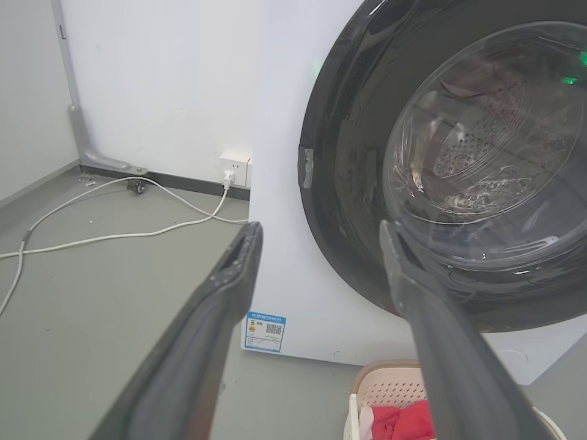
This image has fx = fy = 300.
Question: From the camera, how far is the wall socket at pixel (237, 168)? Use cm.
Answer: 105.4 cm

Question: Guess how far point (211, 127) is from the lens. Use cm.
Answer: 100.7 cm

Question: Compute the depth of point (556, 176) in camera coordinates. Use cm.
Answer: 36.5 cm

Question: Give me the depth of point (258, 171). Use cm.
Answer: 37.6 cm

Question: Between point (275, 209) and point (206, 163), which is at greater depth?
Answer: Point (206, 163)

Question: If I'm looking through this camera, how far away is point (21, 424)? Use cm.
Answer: 50.9 cm

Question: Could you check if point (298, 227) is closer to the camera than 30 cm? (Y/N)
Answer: N

